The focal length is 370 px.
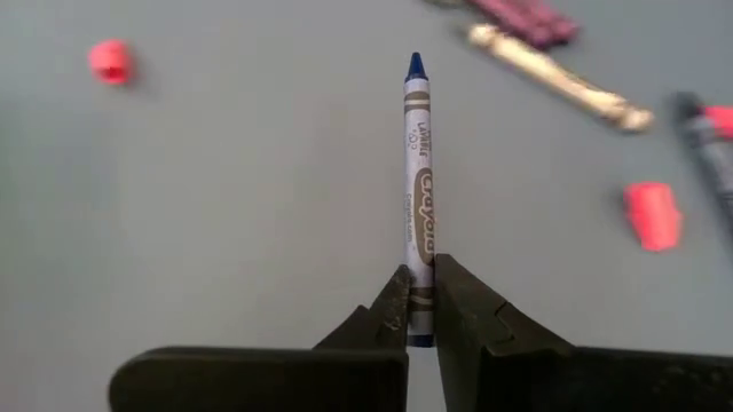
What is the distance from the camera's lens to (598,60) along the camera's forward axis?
0.160 meters

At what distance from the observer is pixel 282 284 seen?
0.144 meters

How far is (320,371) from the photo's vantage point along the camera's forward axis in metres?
0.035

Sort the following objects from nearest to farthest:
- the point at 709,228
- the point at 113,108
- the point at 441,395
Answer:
the point at 441,395 → the point at 709,228 → the point at 113,108

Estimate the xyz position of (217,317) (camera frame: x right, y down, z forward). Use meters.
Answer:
(-0.059, 0.041, 0.142)

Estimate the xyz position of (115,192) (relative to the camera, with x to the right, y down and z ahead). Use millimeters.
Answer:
(-108, -7, 156)

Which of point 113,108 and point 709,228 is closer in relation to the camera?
point 709,228

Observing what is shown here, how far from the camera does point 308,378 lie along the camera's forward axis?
0.035m

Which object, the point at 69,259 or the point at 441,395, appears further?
the point at 69,259

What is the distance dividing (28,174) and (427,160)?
173 millimetres

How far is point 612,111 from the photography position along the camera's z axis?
0.149 m

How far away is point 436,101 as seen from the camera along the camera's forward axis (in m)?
0.159

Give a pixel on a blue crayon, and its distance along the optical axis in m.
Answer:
(418, 206), 0.102 m

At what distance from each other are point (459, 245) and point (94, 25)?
0.653 feet

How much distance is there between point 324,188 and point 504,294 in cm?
8.1

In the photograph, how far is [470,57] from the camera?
0.163m

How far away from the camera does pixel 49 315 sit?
14.5 centimetres

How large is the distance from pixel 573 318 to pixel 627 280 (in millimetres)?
26
